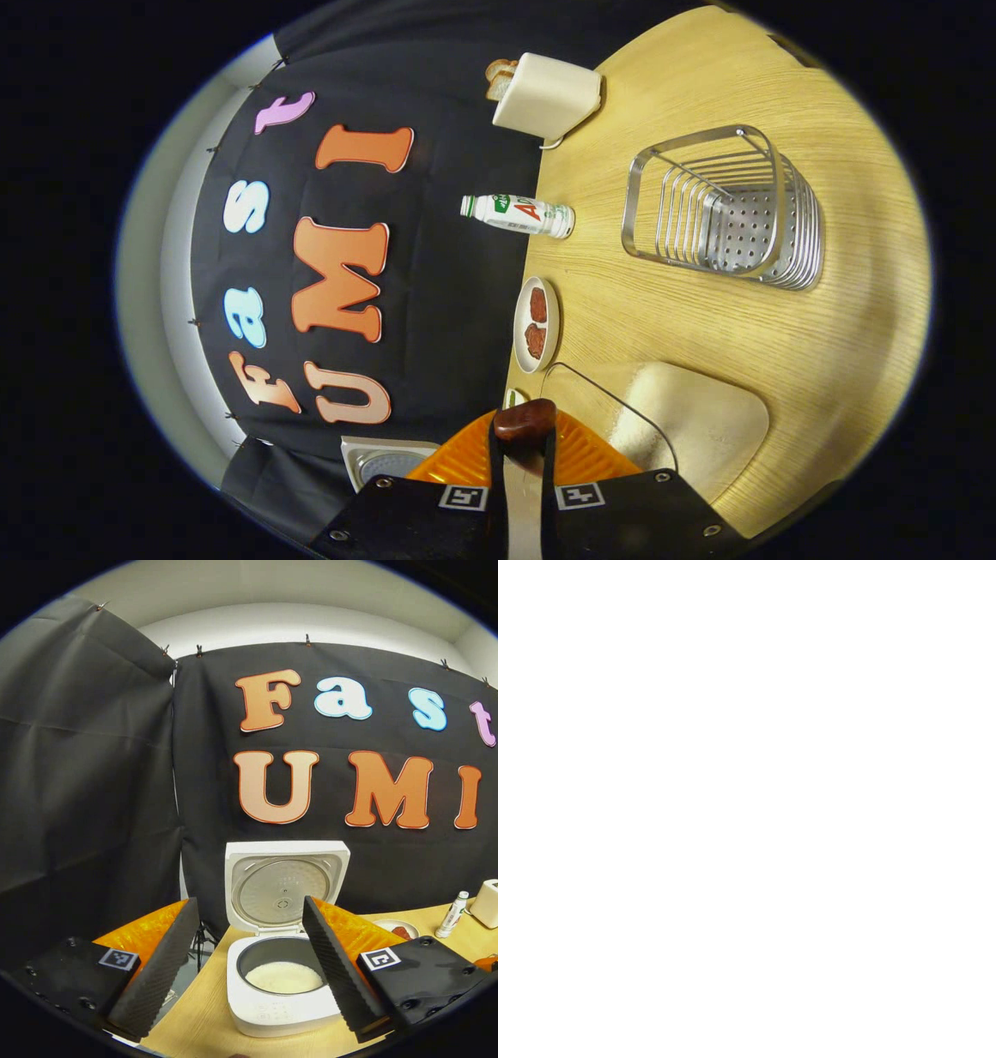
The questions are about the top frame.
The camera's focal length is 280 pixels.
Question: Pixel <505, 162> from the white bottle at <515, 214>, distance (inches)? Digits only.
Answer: 15.9

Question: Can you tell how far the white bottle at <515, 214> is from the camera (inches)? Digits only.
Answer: 16.6

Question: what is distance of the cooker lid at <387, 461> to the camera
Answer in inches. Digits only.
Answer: 14.6

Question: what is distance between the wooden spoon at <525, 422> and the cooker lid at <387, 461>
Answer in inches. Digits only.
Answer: 18.7

